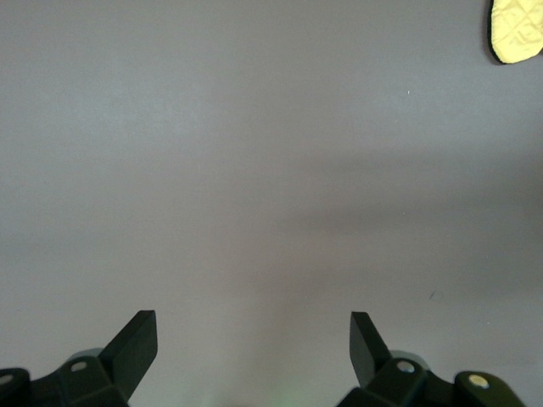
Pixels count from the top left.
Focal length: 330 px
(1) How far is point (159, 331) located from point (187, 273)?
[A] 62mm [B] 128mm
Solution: B
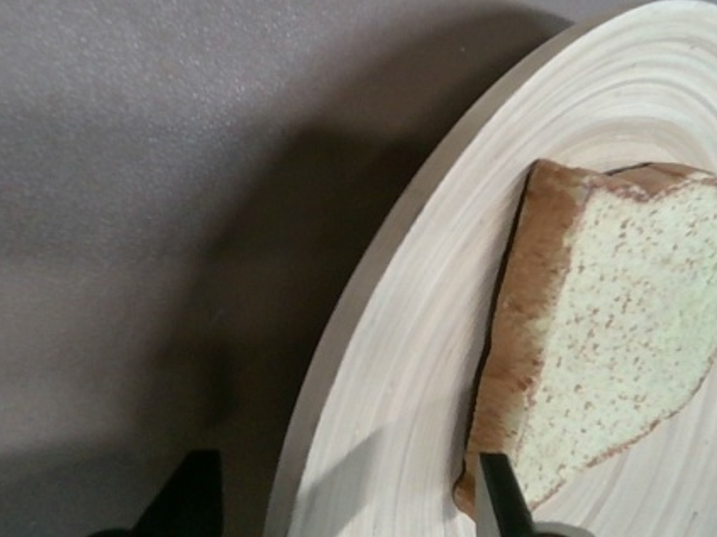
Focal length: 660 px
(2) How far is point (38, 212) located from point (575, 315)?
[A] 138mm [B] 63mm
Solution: A
